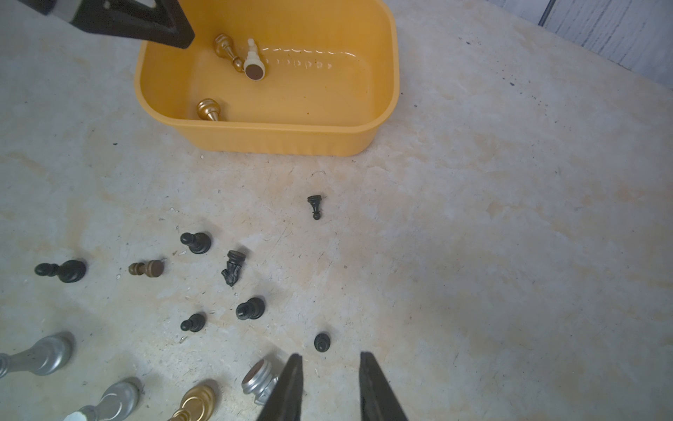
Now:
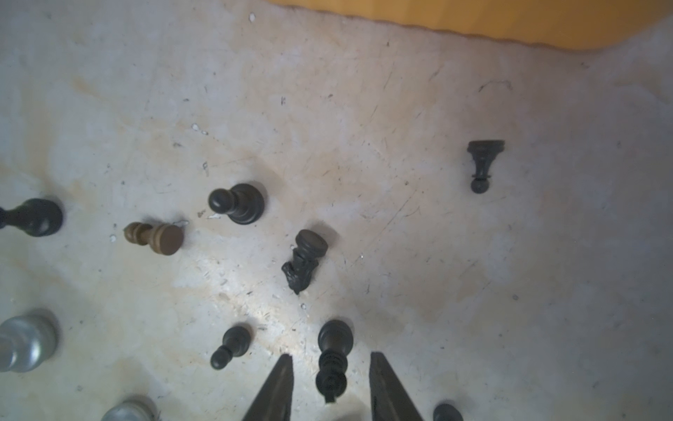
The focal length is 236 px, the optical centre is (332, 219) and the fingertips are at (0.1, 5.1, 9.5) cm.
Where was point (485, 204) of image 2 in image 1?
[322, 224]
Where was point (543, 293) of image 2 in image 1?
[358, 262]
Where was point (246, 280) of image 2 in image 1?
[201, 286]
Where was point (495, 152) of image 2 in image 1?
[319, 200]
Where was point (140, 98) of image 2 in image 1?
[141, 199]
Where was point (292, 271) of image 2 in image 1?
[227, 273]
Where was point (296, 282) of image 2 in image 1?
[230, 279]
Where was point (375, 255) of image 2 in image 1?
[272, 258]
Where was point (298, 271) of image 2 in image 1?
[230, 271]
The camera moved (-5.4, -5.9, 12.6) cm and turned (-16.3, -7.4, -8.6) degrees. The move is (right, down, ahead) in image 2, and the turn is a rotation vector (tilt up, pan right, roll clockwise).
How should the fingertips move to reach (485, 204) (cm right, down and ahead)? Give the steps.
In image 1: (322, 224)
Lens distortion: small
With the camera's turn undone = (322, 224) rotated by (16.3, 7.4, 8.6) degrees = (357, 156)
Parallax in x = 357 - 485 = -128 px
Pixels from centre = 357 - 332 = 25 px
Depth = (focal length × move right - pixels from centre × move ahead) / parallax = (236 × (-5.4) - 25 × 12.6) / (-128) = (-1274.4 - 315) / (-128) = -1589.4 / (-128) = 12.4 cm
Right of the camera = (x - centre x) × depth / focal length = (485 - 332) × 12.4 / 236 = 8.0 cm
Down from the camera = (y - centre y) × depth / focal length = (204 - 219) × 12.4 / 236 = -0.8 cm
Offset = (right, down, depth) - fingertips = (8.0, -0.8, 12.4) - (0.1, 5.1, 9.5) = (7.9, -5.9, 2.9) cm
Would the fingertips close on that exact spot? no
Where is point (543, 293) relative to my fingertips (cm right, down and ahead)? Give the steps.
In image 1: (358, 262)
Lens distortion: small
With the camera's turn undone = (358, 262) rotated by (16.3, 7.4, 8.6) degrees = (387, 200)
Parallax in x = 387 - 543 = -156 px
Pixels from centre = 387 - 332 = 55 px
Depth = (focal length × move right - pixels from centre × move ahead) / parallax = (236 × (-5.4) - 55 × 12.6) / (-156) = (-1274.4 - 693) / (-156) = -1967.4 / (-156) = 12.6 cm
Right of the camera ≈ 11.3 cm
Down from the camera ≈ 3.7 cm
Offset = (right, down, depth) - fingertips = (11.3, 3.7, 12.6) - (0.1, 5.1, 9.5) = (11.2, -1.4, 3.1) cm
Would the fingertips close on that exact spot? no
